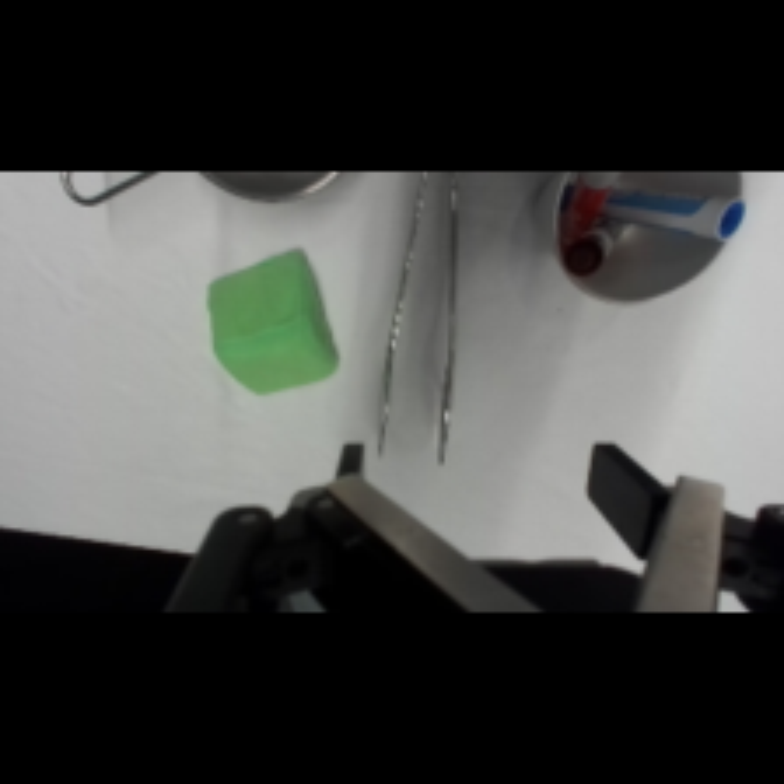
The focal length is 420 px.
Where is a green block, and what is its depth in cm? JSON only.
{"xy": [271, 320], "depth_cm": 31.5}
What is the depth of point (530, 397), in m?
0.37
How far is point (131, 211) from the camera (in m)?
0.33
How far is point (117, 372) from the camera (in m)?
0.38
